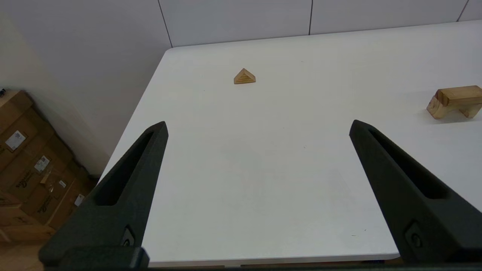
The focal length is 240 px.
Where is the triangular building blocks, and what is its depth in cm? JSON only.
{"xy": [244, 77], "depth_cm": 52.8}
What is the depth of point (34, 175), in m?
0.941
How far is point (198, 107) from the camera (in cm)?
48.6
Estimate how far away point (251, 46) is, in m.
0.665
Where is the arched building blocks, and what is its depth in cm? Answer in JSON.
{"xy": [440, 109], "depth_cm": 38.7}
